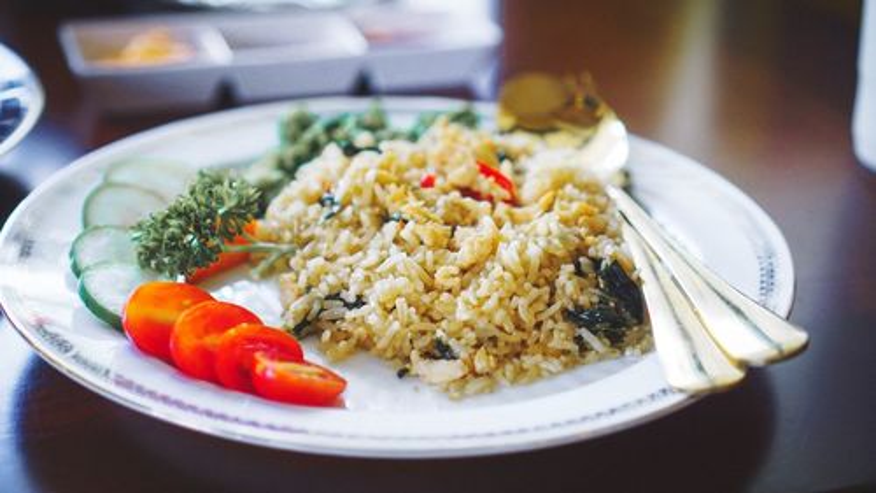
the tomato slice located at (296, 381) compared to the cucumber slice with green peel located at (153, 176), nearer: tomato slice
range to the green herb garnish located at (202, 227) (cm): 53.0
